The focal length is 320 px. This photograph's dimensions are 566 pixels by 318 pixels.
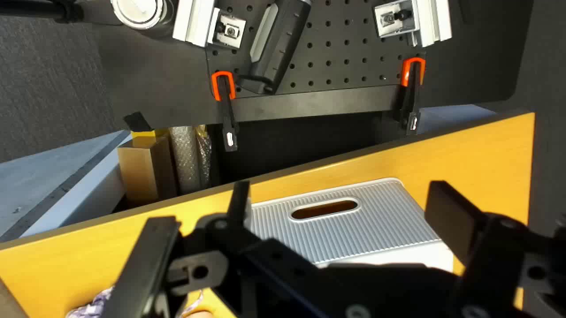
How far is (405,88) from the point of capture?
1.553ft

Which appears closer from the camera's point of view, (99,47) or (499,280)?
(499,280)

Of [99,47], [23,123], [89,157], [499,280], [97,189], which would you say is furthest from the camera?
[23,123]

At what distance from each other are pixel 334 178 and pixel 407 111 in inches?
5.87

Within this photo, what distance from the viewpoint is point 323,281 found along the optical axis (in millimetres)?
79

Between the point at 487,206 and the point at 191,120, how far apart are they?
52.3cm

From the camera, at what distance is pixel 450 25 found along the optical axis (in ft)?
1.47

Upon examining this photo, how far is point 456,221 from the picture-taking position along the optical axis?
13.1 cm

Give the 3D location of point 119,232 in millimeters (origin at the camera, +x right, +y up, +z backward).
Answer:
(-263, -116, -521)

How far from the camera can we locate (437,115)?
1.992 feet

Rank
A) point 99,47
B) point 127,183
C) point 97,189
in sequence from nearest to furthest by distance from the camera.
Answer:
point 99,47, point 97,189, point 127,183

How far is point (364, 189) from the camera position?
515 millimetres

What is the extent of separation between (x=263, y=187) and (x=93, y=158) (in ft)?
2.16

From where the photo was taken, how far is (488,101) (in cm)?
50.0

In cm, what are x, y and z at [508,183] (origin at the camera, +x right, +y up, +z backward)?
(38.9, -4.2, -56.0)

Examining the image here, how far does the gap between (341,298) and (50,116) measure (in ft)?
4.57

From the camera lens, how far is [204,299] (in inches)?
22.86

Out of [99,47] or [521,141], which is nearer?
[99,47]

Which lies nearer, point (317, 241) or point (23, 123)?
point (317, 241)

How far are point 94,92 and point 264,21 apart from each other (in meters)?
0.97

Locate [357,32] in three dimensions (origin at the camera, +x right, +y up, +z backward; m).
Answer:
(0.100, 0.171, -0.438)

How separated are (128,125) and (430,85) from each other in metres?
0.44

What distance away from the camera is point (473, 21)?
1.476 feet
